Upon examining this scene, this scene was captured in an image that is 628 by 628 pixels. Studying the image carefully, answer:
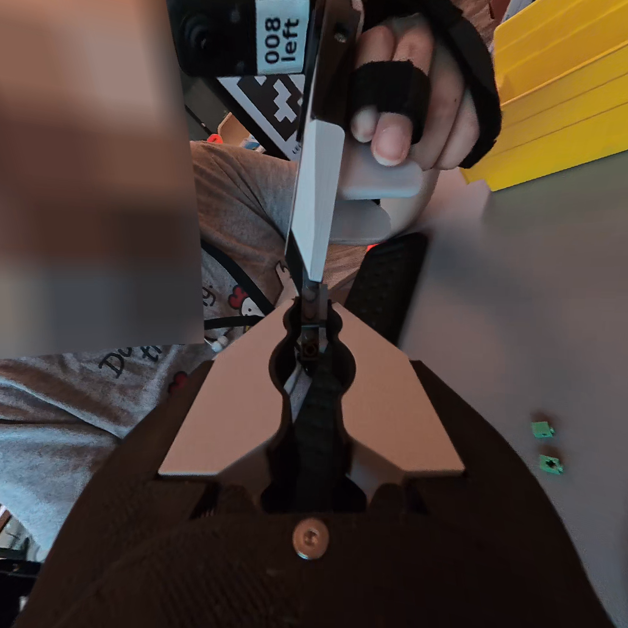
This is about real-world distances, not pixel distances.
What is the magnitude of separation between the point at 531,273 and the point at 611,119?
0.15m

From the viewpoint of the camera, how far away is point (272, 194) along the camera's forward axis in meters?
0.41

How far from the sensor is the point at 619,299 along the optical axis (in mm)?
227

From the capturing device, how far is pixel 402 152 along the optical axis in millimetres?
136

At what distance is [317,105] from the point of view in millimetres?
127

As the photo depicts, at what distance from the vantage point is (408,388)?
0.08 m

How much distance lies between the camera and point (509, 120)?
0.30 m

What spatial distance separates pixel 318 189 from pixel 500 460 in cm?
11.1

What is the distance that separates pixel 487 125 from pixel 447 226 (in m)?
0.25

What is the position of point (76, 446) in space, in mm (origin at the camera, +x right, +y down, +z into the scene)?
(-214, 120, 273)

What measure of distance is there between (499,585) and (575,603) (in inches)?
0.51

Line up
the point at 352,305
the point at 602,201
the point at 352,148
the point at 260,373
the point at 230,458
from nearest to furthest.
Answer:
the point at 230,458 < the point at 260,373 < the point at 352,148 < the point at 602,201 < the point at 352,305

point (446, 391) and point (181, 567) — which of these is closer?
point (181, 567)

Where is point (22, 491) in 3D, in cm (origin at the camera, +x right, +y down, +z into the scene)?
(-24.6, 15.1, 25.4)

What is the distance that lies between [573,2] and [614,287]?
1.186ft

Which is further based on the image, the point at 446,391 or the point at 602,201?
the point at 602,201

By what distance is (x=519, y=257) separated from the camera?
0.31 metres

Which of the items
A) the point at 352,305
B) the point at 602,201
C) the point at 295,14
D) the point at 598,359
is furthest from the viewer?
the point at 352,305

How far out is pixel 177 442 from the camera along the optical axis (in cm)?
6.9

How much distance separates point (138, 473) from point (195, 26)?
217mm

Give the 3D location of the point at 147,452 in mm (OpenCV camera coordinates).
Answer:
(-37, 31, 67)

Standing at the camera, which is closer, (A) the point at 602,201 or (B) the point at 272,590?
(B) the point at 272,590

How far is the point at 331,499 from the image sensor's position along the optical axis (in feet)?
0.88
